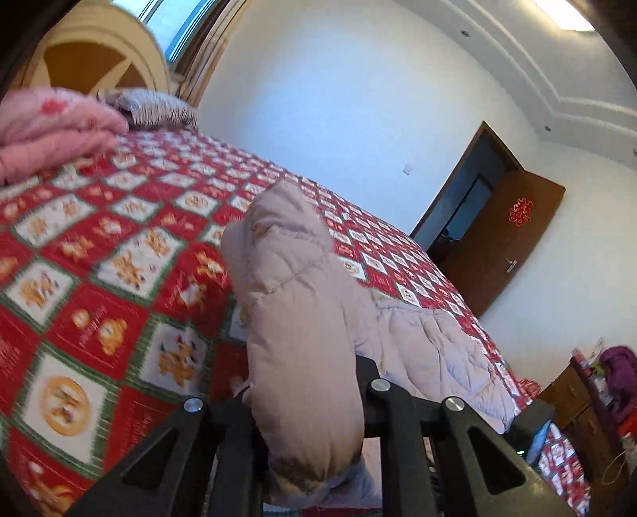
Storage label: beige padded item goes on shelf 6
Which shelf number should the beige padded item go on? Shelf 6
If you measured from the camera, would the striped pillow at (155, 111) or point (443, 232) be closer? the striped pillow at (155, 111)
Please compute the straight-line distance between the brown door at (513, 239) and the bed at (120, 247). roughly 2.954 m
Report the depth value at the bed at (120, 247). roughly 0.253 m
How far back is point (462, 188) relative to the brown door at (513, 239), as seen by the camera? roughly 1.795 m
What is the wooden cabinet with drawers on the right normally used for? It is normally used for storing belongings.
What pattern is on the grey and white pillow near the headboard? Stripes
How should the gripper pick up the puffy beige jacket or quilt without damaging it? Grip the fabric gently
